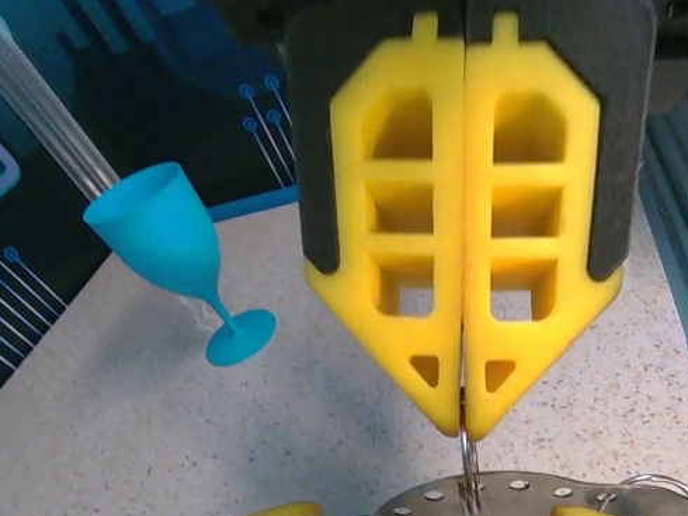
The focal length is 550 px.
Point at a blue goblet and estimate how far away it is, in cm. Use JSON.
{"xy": [150, 216], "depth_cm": 39.9}
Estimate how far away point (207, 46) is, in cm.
64.2
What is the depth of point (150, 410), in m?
0.496
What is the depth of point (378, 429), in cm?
39.6
